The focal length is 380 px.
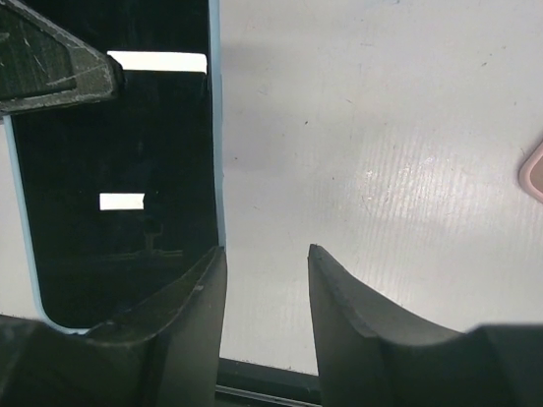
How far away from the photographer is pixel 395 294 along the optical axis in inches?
11.81

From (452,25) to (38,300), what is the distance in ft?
1.003

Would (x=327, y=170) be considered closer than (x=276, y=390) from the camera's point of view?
Yes

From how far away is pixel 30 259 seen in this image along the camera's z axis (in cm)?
14.3

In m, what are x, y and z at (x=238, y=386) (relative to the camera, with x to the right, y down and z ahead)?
(-0.029, 0.159, 0.328)

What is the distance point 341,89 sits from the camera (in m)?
0.294

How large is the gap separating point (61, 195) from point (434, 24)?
0.272 m

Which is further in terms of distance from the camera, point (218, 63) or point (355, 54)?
point (355, 54)

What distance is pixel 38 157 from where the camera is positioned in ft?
0.448

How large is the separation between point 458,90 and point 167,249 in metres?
0.243

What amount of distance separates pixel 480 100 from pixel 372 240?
129 millimetres

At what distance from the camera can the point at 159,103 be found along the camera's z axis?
0.445 ft

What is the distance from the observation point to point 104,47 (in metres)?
0.131

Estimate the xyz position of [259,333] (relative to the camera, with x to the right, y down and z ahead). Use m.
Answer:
(-0.010, 0.110, 0.322)

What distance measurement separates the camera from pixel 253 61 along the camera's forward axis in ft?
0.995

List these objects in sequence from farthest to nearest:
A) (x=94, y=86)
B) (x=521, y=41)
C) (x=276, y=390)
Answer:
(x=276, y=390)
(x=521, y=41)
(x=94, y=86)

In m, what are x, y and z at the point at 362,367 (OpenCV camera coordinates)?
(0.015, 0.027, 0.063)

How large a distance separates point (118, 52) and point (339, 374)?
122mm

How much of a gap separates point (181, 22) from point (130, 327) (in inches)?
4.01

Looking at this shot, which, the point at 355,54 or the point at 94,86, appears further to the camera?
the point at 355,54

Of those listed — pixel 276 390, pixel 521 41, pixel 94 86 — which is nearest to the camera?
pixel 94 86

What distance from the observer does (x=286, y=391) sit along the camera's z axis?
32.1cm

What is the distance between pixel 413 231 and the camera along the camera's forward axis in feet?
0.964
